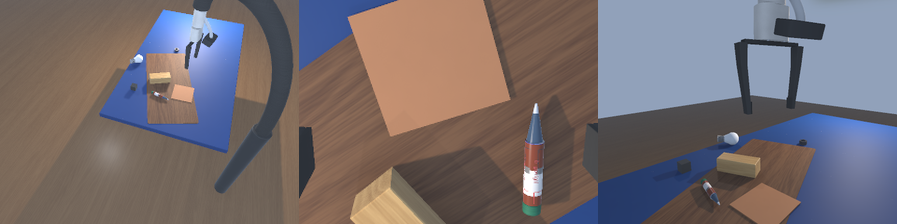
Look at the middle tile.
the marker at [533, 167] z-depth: 35.0 cm.
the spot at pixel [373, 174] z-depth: 35.6 cm.
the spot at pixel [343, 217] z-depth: 36.6 cm.
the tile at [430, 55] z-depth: 32.5 cm.
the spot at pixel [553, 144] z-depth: 36.3 cm.
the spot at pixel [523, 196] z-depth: 36.6 cm.
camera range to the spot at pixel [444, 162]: 35.8 cm.
